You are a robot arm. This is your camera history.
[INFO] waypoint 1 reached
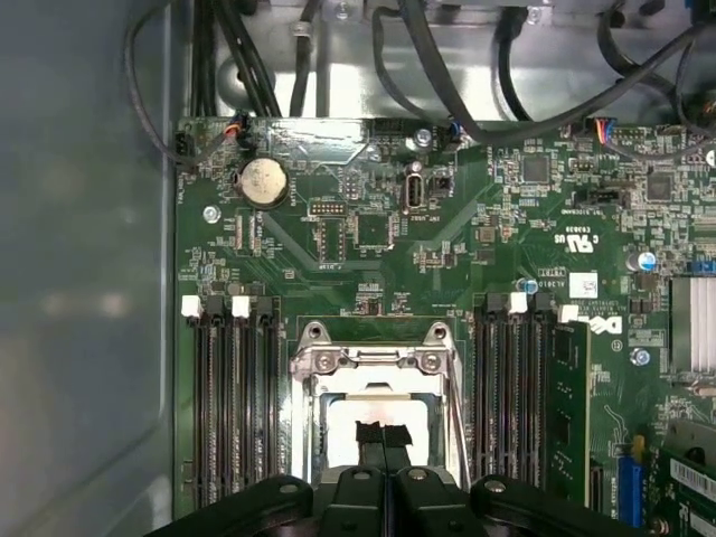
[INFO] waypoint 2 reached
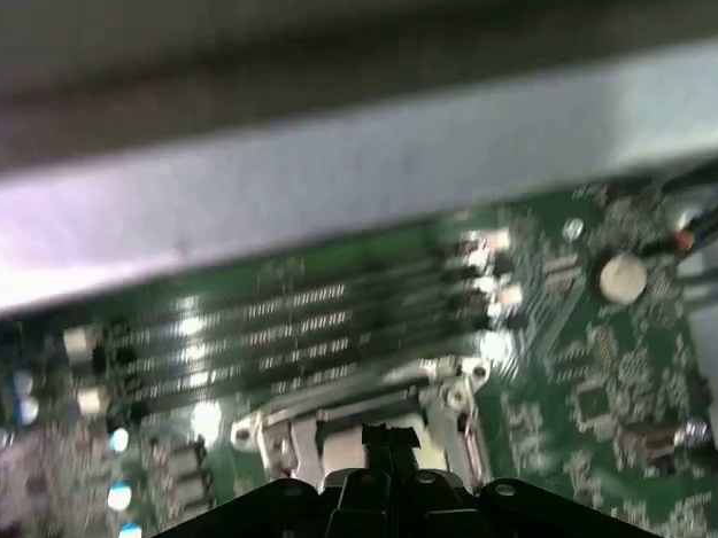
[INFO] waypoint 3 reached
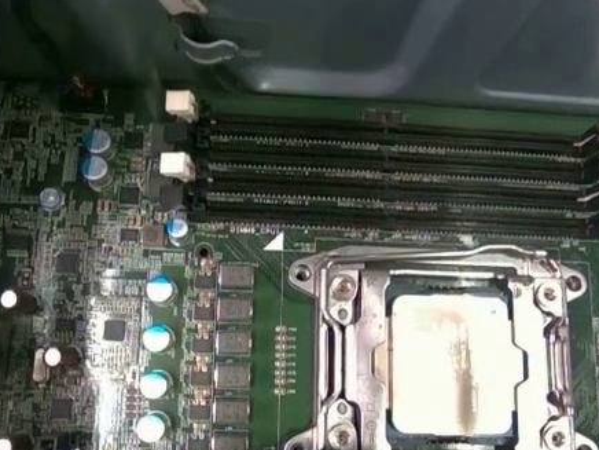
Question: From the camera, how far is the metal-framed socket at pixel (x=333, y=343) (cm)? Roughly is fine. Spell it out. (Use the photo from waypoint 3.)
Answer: seventeen centimetres

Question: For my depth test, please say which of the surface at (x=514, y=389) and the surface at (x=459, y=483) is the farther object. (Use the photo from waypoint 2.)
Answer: the surface at (x=514, y=389)

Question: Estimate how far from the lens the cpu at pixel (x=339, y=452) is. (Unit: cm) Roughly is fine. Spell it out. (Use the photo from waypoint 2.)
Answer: seventeen centimetres

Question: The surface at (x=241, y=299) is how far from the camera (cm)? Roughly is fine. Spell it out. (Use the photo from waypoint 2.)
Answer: seventeen centimetres

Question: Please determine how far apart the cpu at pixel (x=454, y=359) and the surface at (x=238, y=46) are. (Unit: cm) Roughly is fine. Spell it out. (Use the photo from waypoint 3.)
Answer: twelve centimetres

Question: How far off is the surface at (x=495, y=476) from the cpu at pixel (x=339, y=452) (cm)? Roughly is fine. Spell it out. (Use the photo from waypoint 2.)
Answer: seven centimetres

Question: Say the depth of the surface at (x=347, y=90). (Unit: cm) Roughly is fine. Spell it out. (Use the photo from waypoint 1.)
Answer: twenty-one centimetres

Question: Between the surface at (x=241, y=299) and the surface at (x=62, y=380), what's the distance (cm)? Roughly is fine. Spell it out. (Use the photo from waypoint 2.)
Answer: seven centimetres

